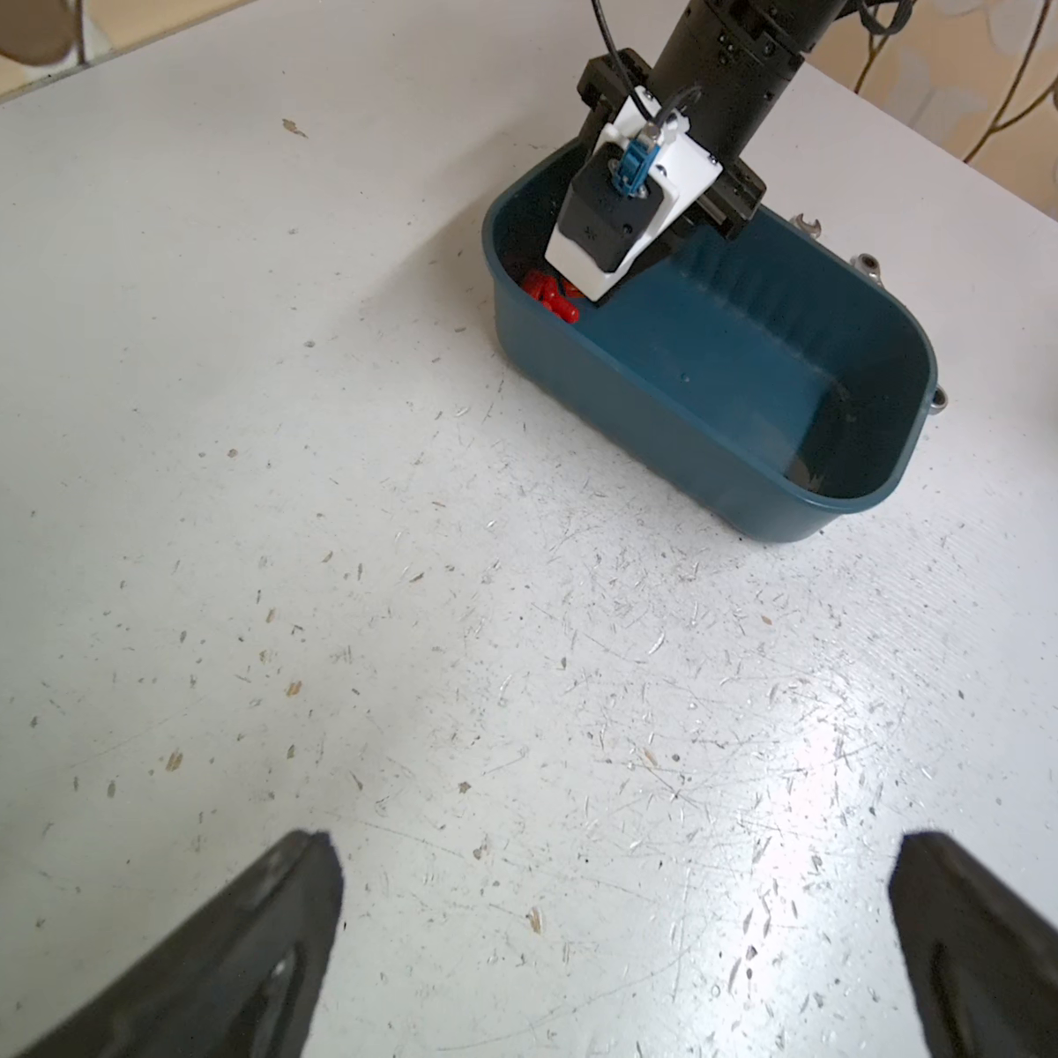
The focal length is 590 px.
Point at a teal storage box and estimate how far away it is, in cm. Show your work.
Position in the image: (753, 365)
Edges: (622, 446), (784, 220)
Size in pixels = √((784 − 622)² + (446 − 220)²) = 278 px
Actual size ≈ 16.8 cm
Distance = focal length × actual size / size in pixels = 590 × 16.8 / 278 = 35.7 cm
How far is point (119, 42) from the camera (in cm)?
38.0
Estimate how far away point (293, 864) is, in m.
0.08
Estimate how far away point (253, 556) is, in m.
0.26
